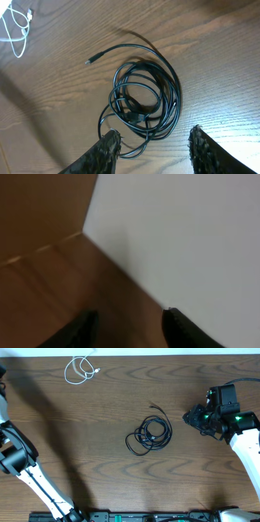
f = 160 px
Tell the distance of the fingers tips to the coil at (138,117). Answer in cm. Number only. 19.7
